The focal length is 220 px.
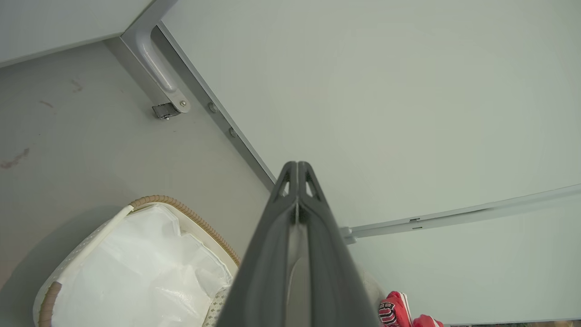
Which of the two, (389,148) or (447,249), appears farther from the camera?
(447,249)

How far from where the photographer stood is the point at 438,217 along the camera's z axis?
2.610ft

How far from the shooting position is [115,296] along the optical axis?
33.0 cm

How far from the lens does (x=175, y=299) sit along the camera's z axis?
0.409 m

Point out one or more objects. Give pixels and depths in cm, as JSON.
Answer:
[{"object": "basket", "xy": [182, 211], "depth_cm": 39.5}, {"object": "clothing", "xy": [393, 310], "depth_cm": 52.1}]

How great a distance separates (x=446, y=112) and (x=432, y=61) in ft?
0.475

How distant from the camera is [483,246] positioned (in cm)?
83.4

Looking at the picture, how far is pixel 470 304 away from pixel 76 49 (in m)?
1.861

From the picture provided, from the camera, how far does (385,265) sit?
3.384 ft

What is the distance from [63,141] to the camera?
1.260ft

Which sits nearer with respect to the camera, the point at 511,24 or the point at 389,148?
the point at 511,24

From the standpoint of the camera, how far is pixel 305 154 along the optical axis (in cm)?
73.0

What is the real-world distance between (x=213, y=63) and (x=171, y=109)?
0.565ft

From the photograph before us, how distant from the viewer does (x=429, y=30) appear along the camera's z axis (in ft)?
1.509

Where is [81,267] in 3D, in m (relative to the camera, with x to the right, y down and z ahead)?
(-0.299, 0.159, 0.293)

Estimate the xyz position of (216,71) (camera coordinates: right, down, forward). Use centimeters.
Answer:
(-21.0, -23.6, 61.4)

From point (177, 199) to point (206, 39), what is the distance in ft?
1.366

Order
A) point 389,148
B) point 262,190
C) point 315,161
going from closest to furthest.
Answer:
1. point 389,148
2. point 315,161
3. point 262,190
